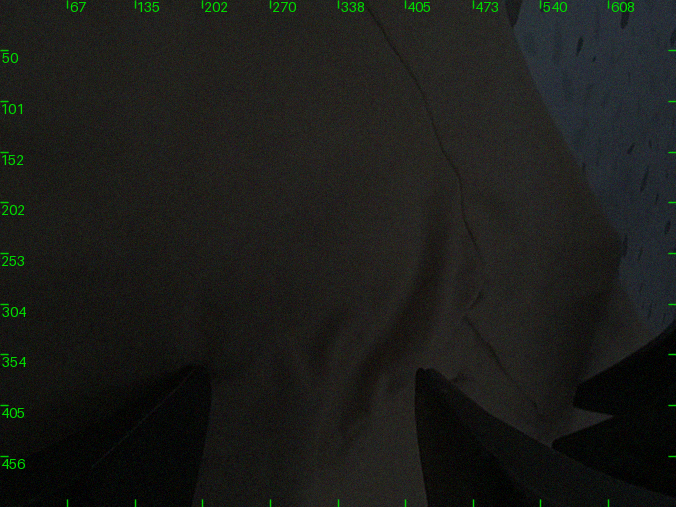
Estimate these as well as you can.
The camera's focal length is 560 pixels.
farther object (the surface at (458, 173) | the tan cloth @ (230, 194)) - the surface at (458, 173)
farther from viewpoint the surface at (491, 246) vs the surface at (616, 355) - the surface at (616, 355)
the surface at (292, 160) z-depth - 155 mm
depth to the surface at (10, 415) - 115 mm
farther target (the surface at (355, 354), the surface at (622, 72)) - the surface at (622, 72)
